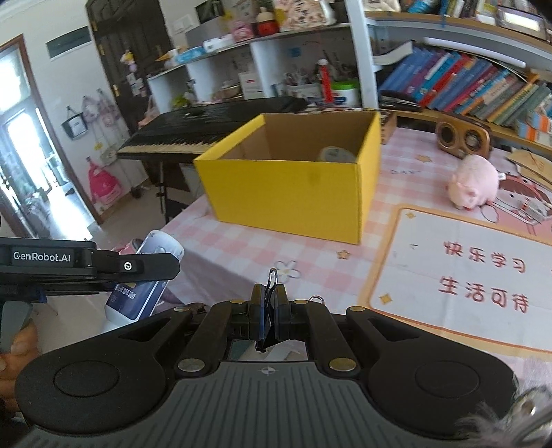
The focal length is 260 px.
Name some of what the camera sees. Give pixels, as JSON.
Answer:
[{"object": "binder clip", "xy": [269, 303]}]

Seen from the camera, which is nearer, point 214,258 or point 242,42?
point 214,258

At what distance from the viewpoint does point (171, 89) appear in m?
1.30

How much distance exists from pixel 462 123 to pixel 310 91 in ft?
1.96

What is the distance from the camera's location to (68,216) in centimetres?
259.7

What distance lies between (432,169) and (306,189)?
0.31 m

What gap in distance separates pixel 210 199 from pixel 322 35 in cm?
87.3

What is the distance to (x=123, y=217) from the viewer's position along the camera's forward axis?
218.6cm

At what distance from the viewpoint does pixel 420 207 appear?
0.35 meters

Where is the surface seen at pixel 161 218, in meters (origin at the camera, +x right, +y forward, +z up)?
(-0.844, 1.960, 0.089)

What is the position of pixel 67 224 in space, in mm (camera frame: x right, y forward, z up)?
(-2453, 2494, 56)

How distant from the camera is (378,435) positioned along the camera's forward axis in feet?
0.11

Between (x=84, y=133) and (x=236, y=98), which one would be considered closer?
(x=236, y=98)

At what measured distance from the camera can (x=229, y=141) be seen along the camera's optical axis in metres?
0.42

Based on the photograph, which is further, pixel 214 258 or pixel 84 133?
pixel 84 133

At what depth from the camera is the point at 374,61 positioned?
55.6 cm

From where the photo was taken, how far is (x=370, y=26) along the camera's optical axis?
578mm

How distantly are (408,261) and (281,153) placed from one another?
353mm
